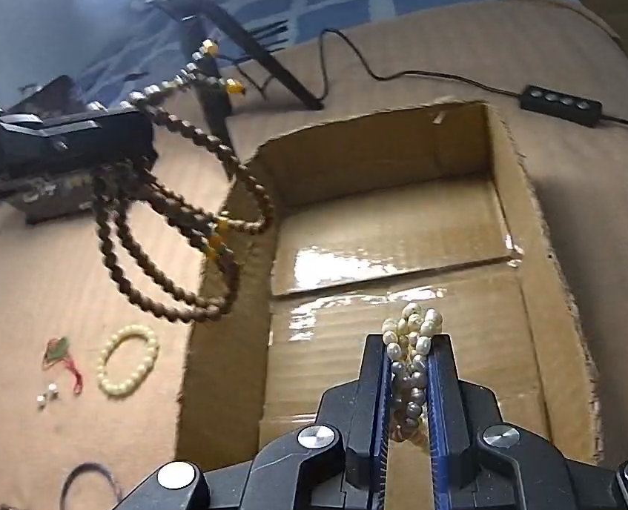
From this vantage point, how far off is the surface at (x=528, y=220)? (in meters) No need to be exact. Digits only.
0.21

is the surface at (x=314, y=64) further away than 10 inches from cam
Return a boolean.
True

